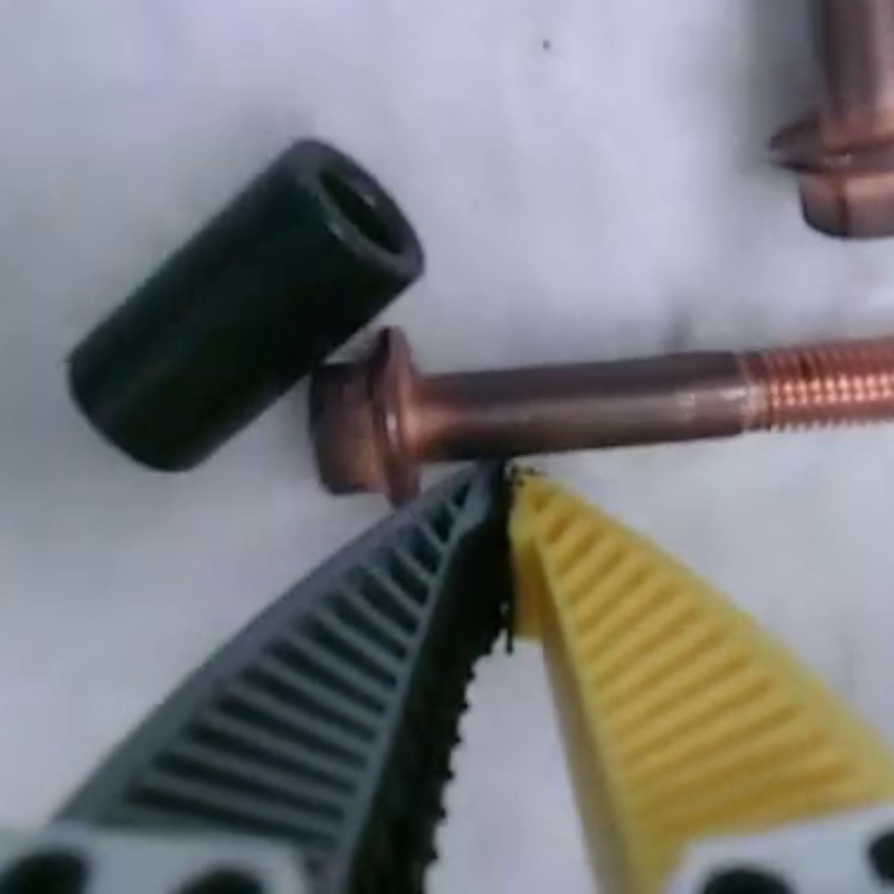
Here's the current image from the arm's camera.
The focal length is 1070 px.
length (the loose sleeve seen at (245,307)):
38 millimetres
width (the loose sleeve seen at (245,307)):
18 millimetres
